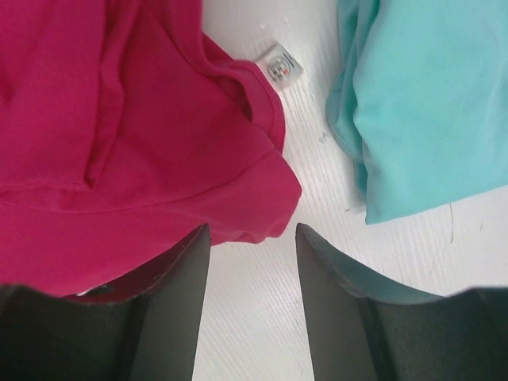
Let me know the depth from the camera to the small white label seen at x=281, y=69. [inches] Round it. Approximately 8 in
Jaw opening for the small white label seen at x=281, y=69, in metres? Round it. Approximately 0.03 m
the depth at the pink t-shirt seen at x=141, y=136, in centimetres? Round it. Approximately 21 cm
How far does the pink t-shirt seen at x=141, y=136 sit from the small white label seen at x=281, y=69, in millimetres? Approximately 104 mm
